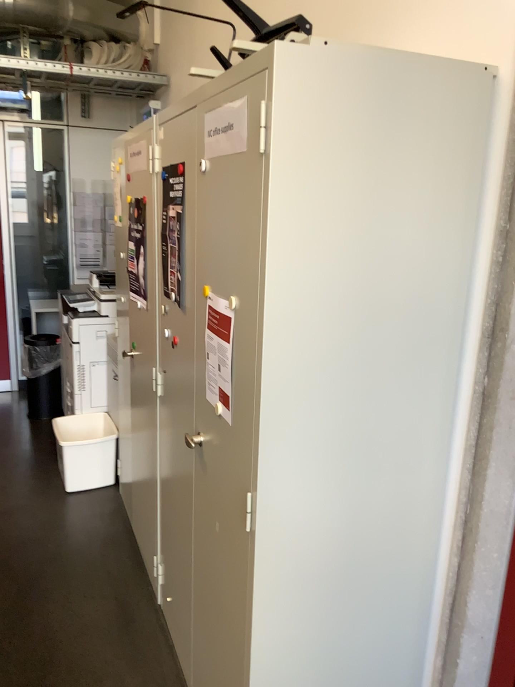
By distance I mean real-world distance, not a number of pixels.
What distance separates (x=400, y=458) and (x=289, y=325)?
45cm

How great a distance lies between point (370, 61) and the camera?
1.10 metres

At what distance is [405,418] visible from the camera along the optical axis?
1.32m

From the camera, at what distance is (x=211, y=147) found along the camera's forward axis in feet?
4.53

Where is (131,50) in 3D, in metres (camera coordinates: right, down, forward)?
(-0.82, -1.87, 3.74)

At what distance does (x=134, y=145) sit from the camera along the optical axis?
7.32 feet

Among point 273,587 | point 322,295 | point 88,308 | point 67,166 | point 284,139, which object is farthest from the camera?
point 67,166

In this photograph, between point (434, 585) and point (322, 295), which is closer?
point (322, 295)

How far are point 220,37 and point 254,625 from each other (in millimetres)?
2486

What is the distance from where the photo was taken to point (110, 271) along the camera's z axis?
484 cm

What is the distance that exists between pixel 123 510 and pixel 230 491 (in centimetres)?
179

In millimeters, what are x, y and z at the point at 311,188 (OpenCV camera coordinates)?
(106, -287, 1105)

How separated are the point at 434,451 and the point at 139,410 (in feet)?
4.65

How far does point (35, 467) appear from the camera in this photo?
348 cm

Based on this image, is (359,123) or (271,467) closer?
(359,123)

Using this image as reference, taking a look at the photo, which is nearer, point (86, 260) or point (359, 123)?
point (359, 123)

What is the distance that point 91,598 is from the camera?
92.3 inches

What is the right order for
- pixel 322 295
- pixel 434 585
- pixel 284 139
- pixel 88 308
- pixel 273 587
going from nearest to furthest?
pixel 284 139
pixel 322 295
pixel 273 587
pixel 434 585
pixel 88 308

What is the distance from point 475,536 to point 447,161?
86cm

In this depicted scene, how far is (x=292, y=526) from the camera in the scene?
1270mm

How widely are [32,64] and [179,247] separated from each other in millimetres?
2397

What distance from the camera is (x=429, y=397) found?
1334 mm

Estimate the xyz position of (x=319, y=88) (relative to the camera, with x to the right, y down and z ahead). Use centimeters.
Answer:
(12, -46, 107)
